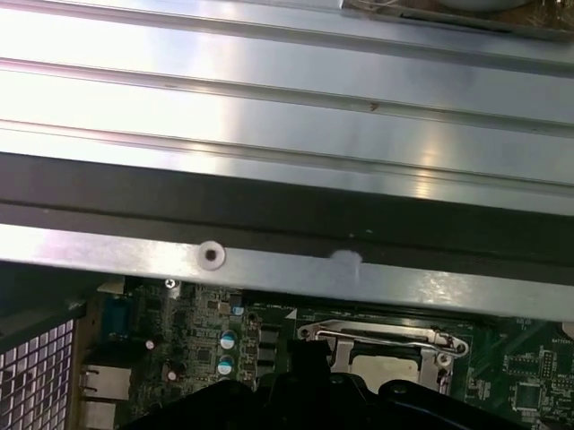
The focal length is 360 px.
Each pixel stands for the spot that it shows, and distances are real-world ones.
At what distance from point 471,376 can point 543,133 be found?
16.6 cm

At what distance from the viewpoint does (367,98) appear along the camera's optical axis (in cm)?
23.2

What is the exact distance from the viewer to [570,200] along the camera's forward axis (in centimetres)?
22.9

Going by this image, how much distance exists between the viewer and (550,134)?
0.772 ft

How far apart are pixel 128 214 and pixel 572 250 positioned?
0.077m

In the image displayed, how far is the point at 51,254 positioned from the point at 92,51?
21.9 centimetres

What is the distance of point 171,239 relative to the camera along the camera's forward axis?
0.061 metres

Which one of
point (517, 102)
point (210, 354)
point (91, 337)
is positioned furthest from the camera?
point (517, 102)

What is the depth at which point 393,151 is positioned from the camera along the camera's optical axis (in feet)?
0.760

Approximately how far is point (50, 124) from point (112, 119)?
4.0 centimetres

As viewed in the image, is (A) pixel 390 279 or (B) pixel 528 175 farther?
(B) pixel 528 175

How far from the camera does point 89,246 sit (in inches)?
2.40

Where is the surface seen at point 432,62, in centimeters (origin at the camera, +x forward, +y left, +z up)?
(23.2, -9.6, 10.4)

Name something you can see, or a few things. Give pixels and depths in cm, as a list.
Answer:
- cpu (387, 367): 20.6 cm

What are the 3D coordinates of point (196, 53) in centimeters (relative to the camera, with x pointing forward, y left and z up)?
(22.8, 5.8, 10.8)

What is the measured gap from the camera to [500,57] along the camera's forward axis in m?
0.233

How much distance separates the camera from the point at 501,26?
229 millimetres

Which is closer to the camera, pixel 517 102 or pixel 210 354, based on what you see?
pixel 210 354
